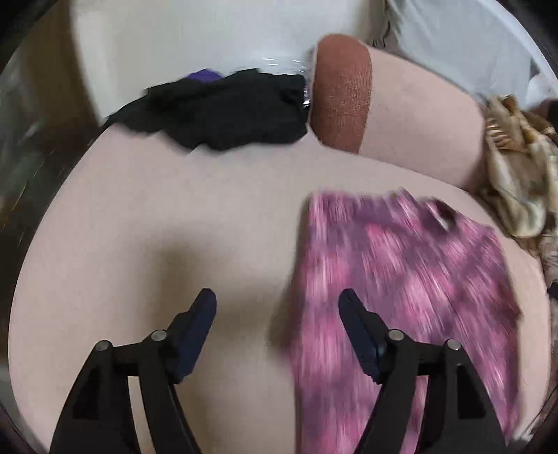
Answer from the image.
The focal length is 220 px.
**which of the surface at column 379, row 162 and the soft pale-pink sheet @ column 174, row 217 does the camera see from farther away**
surface at column 379, row 162

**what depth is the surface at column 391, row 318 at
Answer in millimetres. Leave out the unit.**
176

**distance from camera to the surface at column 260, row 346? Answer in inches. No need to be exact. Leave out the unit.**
7

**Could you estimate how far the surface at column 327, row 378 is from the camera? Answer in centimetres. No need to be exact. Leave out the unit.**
14

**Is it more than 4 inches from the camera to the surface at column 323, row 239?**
Yes.

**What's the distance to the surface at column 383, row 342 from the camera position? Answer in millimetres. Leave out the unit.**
69

